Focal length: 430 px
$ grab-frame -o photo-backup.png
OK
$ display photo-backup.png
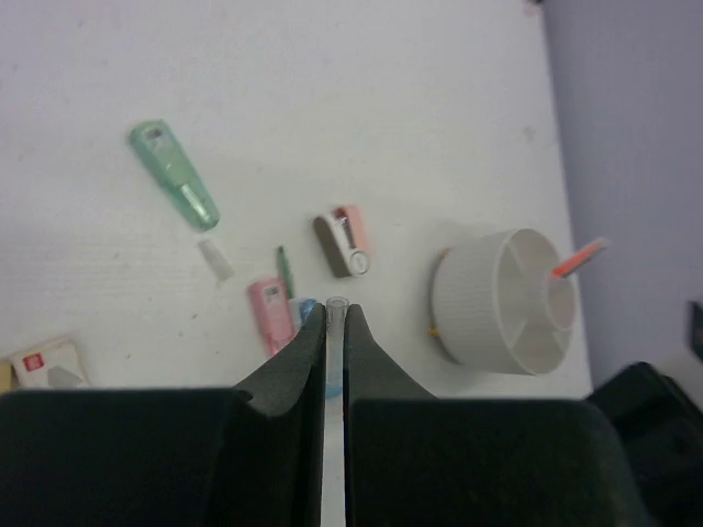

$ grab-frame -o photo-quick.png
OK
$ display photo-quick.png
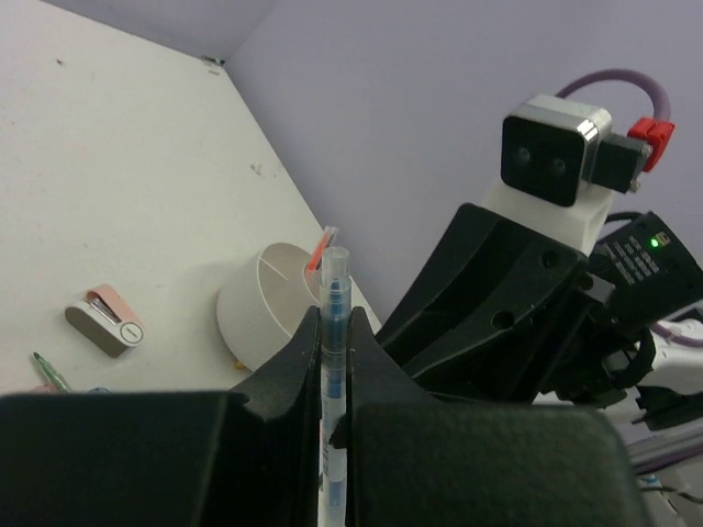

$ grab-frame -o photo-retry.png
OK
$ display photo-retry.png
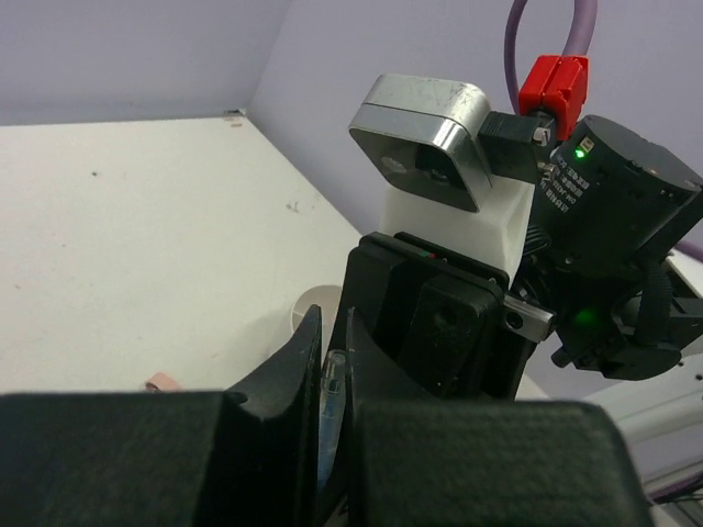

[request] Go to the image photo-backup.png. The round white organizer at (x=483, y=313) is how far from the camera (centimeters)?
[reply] From where the picture was taken, the round white organizer at (x=483, y=313) is about 38.9 cm away.
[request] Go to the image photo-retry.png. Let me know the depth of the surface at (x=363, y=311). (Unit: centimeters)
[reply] The depth of the surface at (x=363, y=311) is 15.9 cm.
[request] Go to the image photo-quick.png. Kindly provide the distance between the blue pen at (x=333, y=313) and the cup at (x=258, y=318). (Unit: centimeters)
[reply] The direct distance between the blue pen at (x=333, y=313) and the cup at (x=258, y=318) works out to 32.7 cm.
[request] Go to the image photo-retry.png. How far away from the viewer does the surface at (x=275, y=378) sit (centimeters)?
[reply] Looking through the camera, the surface at (x=275, y=378) is about 8.2 cm away.
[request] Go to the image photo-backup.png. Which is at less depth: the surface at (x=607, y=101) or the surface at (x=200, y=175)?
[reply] The surface at (x=607, y=101) and the surface at (x=200, y=175) differ in depth, and the closer of them is the surface at (x=200, y=175).
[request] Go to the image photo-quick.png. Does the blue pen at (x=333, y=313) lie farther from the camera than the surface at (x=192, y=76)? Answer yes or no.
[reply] No
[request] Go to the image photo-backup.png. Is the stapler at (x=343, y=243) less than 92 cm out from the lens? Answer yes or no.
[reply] Yes
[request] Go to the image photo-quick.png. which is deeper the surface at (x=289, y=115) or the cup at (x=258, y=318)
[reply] Depth comparison of the surface at (x=289, y=115) and the cup at (x=258, y=318): the farther is the surface at (x=289, y=115).
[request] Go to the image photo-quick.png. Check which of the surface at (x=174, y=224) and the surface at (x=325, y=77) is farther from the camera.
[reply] Of the pair the surface at (x=174, y=224) and the surface at (x=325, y=77), the one farther out is the surface at (x=325, y=77).
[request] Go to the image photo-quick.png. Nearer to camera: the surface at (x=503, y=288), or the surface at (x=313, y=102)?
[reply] The nearer to the camera, of the surface at (x=503, y=288) and the surface at (x=313, y=102), is the surface at (x=503, y=288).
